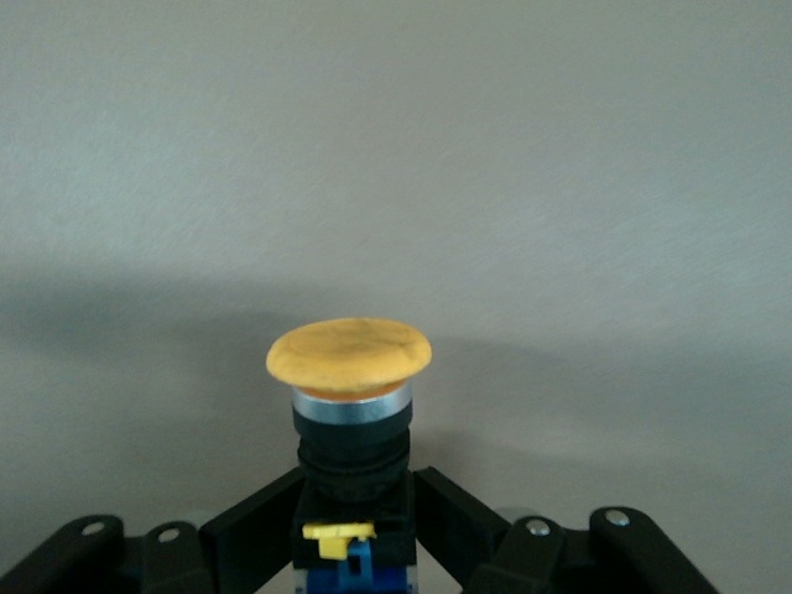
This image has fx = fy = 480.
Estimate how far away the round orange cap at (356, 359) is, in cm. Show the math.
Real size ≈ 3.9 cm
Endpoints: (266, 359), (431, 359)
Size in the image = 431 - 266 = 165 px
Depth = focal length * real size / size in the image = 480 * 3.9 / 165 = 11.3 cm
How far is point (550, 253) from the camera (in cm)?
19.3
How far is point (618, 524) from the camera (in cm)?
10.3
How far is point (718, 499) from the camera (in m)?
0.197
